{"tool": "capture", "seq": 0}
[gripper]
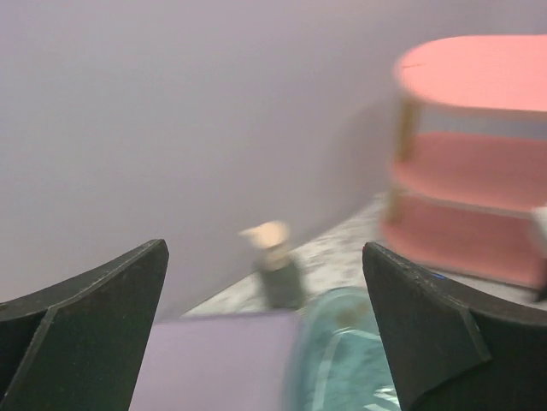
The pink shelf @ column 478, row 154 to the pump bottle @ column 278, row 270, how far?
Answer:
Estimated: 0.400 metres.
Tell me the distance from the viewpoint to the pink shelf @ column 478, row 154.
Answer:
Close to 0.576 metres.
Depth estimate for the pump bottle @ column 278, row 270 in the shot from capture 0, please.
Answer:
The camera is 0.554 metres from the pump bottle @ column 278, row 270 in the shot from capture 0.
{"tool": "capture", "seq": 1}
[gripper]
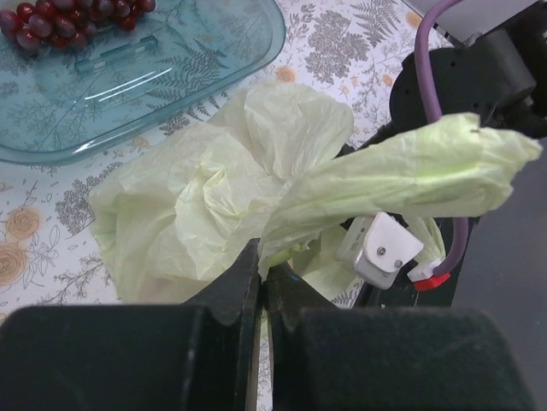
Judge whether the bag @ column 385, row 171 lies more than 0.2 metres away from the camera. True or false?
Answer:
False
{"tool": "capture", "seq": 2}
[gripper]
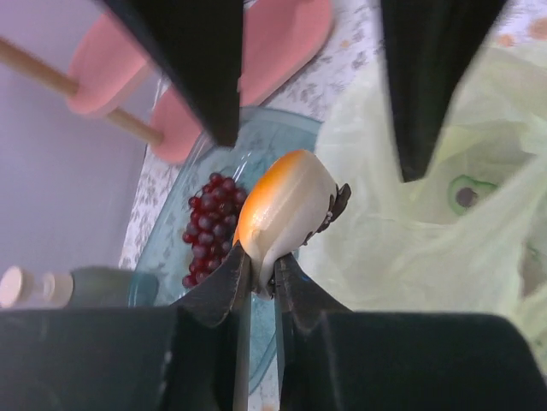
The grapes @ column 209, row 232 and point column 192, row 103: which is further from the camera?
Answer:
The grapes @ column 209, row 232 lies farther out.
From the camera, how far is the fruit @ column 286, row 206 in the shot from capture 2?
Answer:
Approximately 0.110 metres.
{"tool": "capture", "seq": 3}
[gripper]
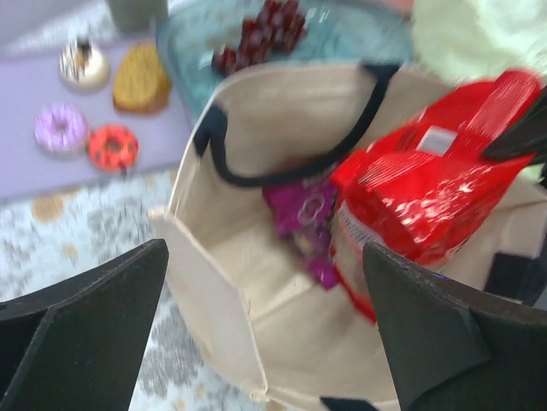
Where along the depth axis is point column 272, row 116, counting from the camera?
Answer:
I'd estimate 0.314 metres.
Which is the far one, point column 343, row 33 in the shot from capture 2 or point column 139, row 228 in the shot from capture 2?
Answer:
Point column 139, row 228 in the shot from capture 2 is deeper.
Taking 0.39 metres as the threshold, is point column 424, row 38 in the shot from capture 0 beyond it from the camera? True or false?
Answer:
True
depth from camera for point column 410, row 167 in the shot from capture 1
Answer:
0.077 metres, roughly.
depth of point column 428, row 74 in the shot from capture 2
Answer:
About 0.074 metres.
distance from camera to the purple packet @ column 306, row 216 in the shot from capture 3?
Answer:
Estimated at 0.425 metres.
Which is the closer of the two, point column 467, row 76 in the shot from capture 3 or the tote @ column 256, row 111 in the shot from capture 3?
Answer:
The tote @ column 256, row 111 in the shot from capture 3 is closer to the camera.
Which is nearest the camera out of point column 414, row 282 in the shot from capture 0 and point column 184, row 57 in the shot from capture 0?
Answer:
Looks like point column 414, row 282 in the shot from capture 0.
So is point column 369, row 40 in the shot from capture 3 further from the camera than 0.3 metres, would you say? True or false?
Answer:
True
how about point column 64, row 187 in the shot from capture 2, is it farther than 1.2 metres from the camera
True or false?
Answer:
False
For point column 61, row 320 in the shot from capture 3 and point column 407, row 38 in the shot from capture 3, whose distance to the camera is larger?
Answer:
point column 407, row 38 in the shot from capture 3
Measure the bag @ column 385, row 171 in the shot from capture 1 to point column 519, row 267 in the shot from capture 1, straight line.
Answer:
It's about 0.597 metres.
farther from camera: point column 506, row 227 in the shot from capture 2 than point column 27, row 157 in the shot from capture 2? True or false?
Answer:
False
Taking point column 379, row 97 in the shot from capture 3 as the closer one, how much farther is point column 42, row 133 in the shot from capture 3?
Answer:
Just about 0.145 metres.
